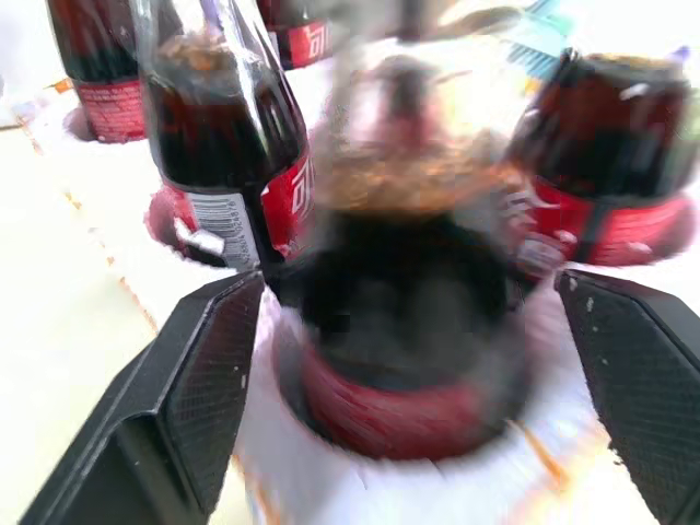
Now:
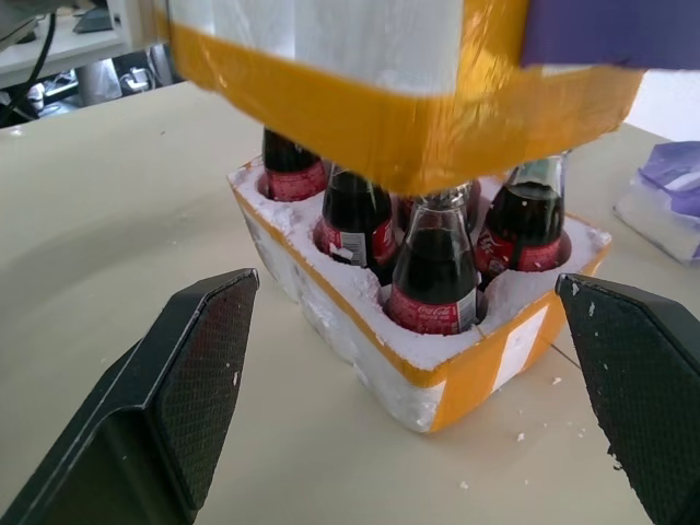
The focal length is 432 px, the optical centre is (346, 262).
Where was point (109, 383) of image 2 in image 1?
on the gripper
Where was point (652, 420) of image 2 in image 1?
on the gripper
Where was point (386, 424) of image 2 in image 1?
out of view
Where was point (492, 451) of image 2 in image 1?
out of view
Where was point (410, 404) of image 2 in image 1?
out of view
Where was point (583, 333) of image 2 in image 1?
on the gripper
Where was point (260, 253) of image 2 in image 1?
hidden
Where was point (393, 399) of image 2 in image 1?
out of view
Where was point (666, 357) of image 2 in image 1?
on the gripper
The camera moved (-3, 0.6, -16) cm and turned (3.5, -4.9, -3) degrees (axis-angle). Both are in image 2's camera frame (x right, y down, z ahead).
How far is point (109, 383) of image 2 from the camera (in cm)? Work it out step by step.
In image 1: it moves with the camera, so can't triangulate
Estimated depth ≈ 6.1 cm
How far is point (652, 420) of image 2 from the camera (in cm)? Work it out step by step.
In image 1: it moves with the camera, so can't triangulate
Estimated depth ≈ 6.9 cm
